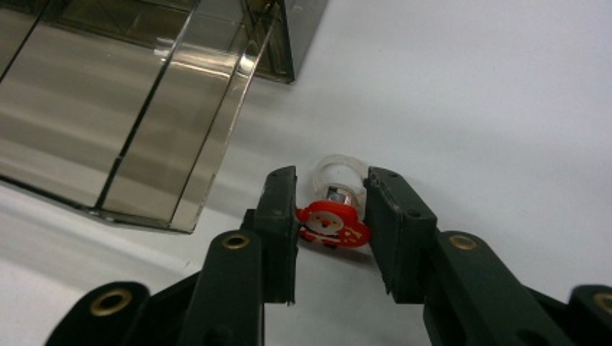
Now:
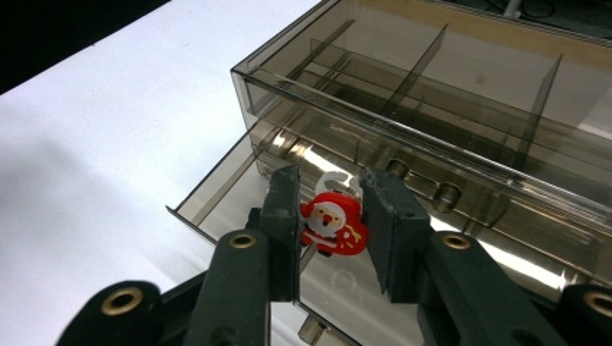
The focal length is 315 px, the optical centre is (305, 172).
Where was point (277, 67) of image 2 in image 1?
out of view
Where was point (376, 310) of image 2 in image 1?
[39, 105]
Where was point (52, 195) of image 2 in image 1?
out of view
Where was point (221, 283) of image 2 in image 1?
on the gripper
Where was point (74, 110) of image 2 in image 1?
out of view
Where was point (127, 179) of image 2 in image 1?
out of view
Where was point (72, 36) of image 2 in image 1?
out of view
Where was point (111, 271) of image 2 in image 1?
out of view
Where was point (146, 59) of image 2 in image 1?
out of view
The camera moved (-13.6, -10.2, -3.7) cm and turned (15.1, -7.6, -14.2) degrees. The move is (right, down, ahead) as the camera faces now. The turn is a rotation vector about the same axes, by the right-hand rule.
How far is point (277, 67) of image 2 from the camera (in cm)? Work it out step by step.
In image 1: out of view, so can't triangulate
Estimated depth: about 18.9 cm
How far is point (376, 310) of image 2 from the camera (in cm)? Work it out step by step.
In image 1: (39, 105)
Lens distortion: small
Corrected for the turn = (39, 105) rotated by (-15.1, 7.6, 14.2) degrees = (124, 140)
Disparity in x = 124 - 376 = -252 px
Pixels from centre = 124 - 305 = -181 px
Depth = (focal length * move right - pixels from centre * move ahead) / disparity = (315 * (-13.6) - (-181) * (-3.7)) / (-252) = (-4284 - 669.7) / (-252) = -4953.7 / (-252) = 19.7 cm
